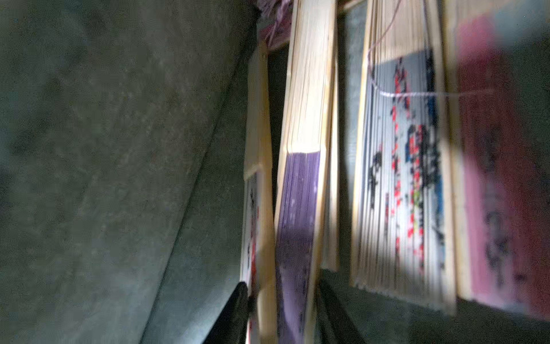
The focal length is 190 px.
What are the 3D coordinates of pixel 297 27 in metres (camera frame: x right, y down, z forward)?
(0.013, -0.085, 0.117)

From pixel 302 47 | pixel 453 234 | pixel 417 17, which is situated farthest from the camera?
pixel 302 47

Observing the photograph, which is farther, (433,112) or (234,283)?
(234,283)

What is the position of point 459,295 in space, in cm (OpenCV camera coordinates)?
(6.3, 3.8, 6.6)

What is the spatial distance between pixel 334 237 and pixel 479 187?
54 millimetres

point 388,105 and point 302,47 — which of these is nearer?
point 388,105

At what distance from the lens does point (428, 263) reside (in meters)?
0.071

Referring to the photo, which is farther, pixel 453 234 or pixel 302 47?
pixel 302 47

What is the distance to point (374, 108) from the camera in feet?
0.300

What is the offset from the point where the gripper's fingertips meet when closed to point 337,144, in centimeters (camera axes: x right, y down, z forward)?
(3.0, -6.6, 0.1)

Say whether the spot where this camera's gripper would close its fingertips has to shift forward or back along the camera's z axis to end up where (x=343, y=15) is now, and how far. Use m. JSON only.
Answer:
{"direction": "forward", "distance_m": 0.022}

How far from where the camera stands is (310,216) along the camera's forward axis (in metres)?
0.091

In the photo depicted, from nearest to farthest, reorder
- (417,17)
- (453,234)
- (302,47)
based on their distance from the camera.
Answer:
(453,234) → (417,17) → (302,47)

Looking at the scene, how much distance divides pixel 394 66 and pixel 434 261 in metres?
0.079

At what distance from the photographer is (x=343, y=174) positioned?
0.321 ft

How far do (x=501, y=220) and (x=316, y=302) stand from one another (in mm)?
71

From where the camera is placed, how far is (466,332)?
0.068 meters

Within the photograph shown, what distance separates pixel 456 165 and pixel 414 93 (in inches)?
1.27

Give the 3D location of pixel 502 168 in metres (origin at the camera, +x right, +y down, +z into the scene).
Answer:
(0.075, -0.003, 0.064)

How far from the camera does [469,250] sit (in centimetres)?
6.6

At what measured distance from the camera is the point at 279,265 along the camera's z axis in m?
0.094

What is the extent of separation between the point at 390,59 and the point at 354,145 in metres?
0.041

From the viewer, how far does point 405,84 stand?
3.37 inches

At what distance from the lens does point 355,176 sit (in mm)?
91

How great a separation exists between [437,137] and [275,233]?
79 millimetres

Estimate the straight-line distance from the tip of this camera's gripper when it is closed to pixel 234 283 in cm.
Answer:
3.1

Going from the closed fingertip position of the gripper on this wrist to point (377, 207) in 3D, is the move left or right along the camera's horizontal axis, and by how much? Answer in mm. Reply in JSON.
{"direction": "right", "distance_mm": 42}
